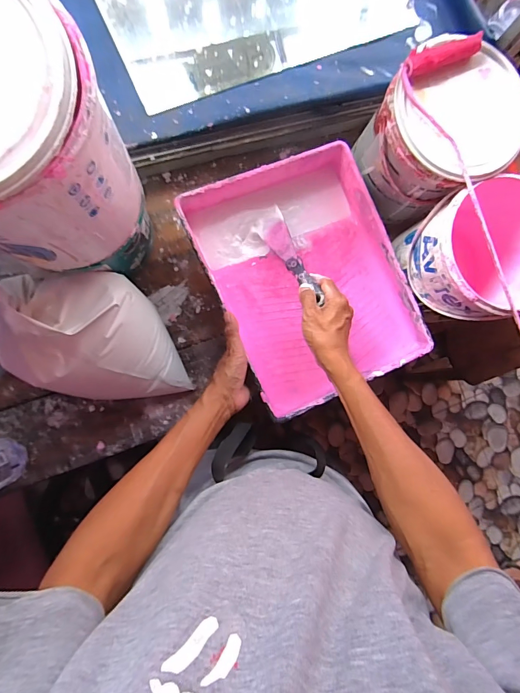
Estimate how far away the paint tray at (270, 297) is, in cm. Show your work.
Endpoints: (236, 175), (335, 396)
Physical size: about 37.8 cm
Size in the image = sqrt((335 - 236)^2 + (396 - 175)^2) = 242 px
Focal length: about 370 px
Distance = focal length * physical size / size in the image = 370 * 37.8 / 242 = 57.8 cm
